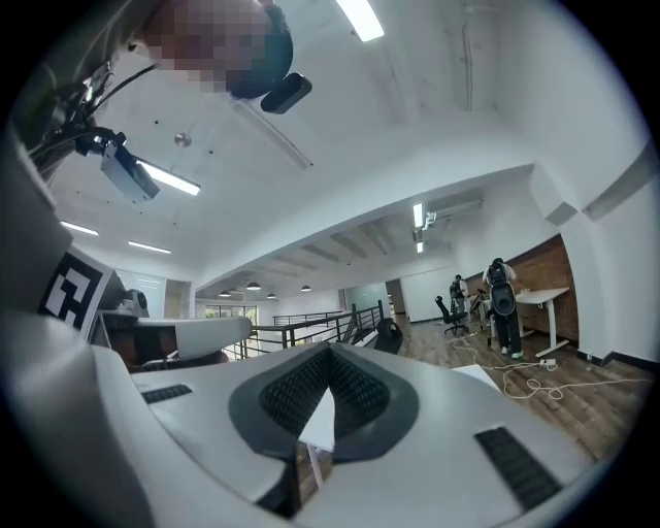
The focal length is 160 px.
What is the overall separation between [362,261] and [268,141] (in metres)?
5.625

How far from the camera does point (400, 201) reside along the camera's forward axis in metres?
1.354

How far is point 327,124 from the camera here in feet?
5.093

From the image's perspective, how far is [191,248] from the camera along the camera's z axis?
3.827 meters

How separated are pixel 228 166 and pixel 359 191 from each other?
2.019m

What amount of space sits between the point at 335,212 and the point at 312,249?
12.070 ft

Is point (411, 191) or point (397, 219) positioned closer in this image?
point (411, 191)

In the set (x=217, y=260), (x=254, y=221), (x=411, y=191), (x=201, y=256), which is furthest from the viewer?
(x=201, y=256)

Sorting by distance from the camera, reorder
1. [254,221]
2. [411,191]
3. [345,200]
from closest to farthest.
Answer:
[411,191] → [345,200] → [254,221]

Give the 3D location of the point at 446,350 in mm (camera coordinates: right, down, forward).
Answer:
(2236, 1661, 2291)

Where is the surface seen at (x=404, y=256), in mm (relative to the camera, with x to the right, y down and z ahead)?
(3000, -251, 5701)

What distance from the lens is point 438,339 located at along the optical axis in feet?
9.541

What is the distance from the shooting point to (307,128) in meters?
1.589

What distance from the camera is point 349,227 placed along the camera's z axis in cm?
174.9

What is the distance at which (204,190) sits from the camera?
2211mm

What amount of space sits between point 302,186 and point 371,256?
4.897 m

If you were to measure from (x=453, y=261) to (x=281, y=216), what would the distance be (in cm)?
572.0

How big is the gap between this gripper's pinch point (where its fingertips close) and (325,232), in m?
1.763

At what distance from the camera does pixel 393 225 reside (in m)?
4.211

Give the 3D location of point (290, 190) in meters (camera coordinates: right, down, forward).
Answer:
(-0.589, -1.130, 2.254)

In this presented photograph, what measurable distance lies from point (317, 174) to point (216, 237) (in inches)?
130.97

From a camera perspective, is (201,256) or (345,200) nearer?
(345,200)

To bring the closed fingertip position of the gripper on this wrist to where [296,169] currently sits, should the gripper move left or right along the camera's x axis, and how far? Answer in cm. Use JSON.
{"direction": "left", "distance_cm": 48.9}

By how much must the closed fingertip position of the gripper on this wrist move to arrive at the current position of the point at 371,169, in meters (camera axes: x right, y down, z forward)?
(0.499, -1.104, 1.456)

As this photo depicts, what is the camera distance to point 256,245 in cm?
247.0

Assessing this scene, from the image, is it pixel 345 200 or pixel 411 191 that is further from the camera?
pixel 345 200

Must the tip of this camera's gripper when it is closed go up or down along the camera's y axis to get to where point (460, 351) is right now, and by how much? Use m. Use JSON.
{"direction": "down", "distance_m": 1.518}
